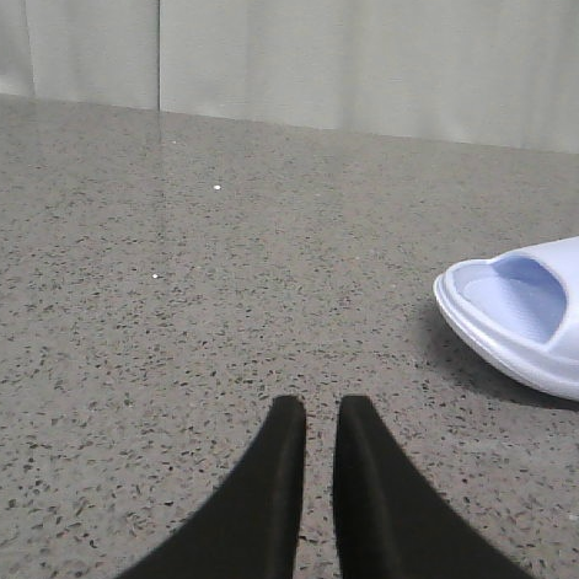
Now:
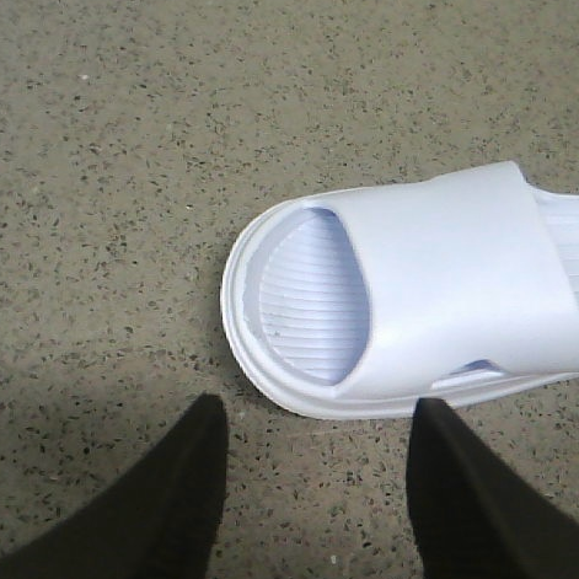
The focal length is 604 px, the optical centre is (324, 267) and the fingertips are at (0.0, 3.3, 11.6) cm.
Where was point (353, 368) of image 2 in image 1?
[557, 328]
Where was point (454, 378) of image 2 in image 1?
out of view
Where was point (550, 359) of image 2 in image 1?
out of view
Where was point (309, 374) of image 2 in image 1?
[520, 337]
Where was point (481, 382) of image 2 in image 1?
out of view
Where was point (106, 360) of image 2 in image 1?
[345, 356]
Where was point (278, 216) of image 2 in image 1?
[472, 262]
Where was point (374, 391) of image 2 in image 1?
out of view
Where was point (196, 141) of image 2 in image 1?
[392, 257]
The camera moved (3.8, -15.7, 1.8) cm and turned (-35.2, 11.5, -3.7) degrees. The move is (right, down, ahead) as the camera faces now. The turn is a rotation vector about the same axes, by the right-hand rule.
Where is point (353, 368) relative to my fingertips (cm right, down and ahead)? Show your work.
Same point in image 1: (557, 328)
Lens distortion: small
Without the rotation = (557, 328) rotated by (35.2, -11.5, 3.7) degrees = (452, -53)
Disparity in y = -53 - 368 = -421 px
Pixels from centre = -53 - 267 = -320 px
Depth = (focal length × move down - pixels from centre × move ahead) / disparity = (604 × (-15.7) - (-320) × 1.8) / (-421) = (-9482.8 - (-576)) / (-421) = -8906.8 / (-421) = 21.2 cm
Right of the camera = (x - centre x) × depth / focal length = (353 - 324) × 21.2 / 604 = 1.0 cm
Down from the camera = (y - centre y) × depth / focal length = (368 - 267) × 21.2 / 604 = 3.5 cm
Offset = (right, down, depth) - fingertips = (1.0, 3.5, 21.2) - (0.0, 3.3, 11.6) = (1.0, 0.2, 9.6) cm
Would the fingertips close on that exact spot? no
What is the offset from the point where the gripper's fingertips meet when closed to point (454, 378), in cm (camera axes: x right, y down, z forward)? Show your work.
Same point in image 1: out of view, so can't triangulate
Depth by eye ≈ 22.9 cm
Right of the camera = (x - centre x) × depth / focal length = (454 - 324) × 22.9 / 604 = 4.9 cm
Down from the camera = (y - centre y) × depth / focal length = (378 - 267) × 22.9 / 604 = 4.2 cm
Offset = (right, down, depth) - fingertips = (4.9, 4.2, 22.9) - (0.0, 3.3, 11.6) = (4.9, 0.9, 11.3) cm
Would the fingertips close on that exact spot? no
